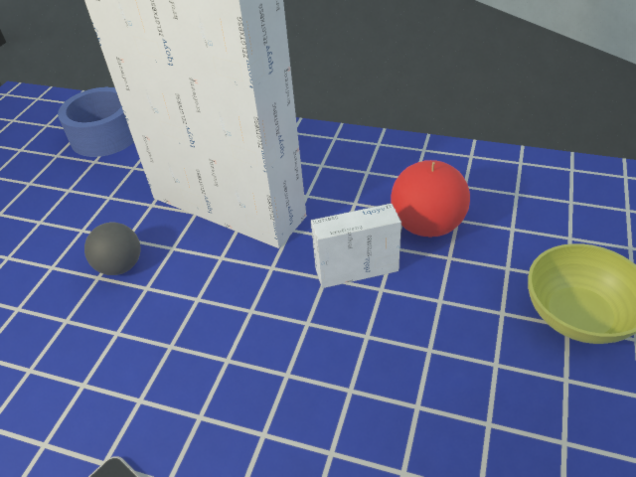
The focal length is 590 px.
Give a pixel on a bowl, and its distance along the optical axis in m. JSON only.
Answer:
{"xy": [585, 292], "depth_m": 0.579}

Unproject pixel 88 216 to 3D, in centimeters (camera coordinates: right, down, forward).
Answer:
(-27.7, -2.7, 71.2)

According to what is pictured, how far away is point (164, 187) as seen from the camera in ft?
2.284

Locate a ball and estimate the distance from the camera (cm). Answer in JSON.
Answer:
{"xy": [112, 248], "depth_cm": 60.3}

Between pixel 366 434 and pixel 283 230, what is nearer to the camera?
pixel 366 434

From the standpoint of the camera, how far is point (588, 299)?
573 millimetres

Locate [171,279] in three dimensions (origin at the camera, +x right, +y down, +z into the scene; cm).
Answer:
(-15.7, 4.4, 63.1)

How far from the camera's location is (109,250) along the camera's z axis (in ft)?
1.975

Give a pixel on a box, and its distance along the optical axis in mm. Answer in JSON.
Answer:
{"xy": [357, 244], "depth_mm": 575}

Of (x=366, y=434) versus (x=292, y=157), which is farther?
(x=292, y=157)

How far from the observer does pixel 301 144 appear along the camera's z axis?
0.786 meters

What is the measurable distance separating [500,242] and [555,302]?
0.093 metres

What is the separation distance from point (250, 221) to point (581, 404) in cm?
36.8

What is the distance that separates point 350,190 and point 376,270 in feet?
0.464

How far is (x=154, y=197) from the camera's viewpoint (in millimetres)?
724

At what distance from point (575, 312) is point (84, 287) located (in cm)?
50.0

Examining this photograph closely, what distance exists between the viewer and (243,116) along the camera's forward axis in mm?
540

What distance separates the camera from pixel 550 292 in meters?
0.578

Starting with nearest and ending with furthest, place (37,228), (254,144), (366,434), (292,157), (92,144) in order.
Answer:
1. (366,434)
2. (254,144)
3. (292,157)
4. (37,228)
5. (92,144)

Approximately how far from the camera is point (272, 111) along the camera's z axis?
1.802 feet
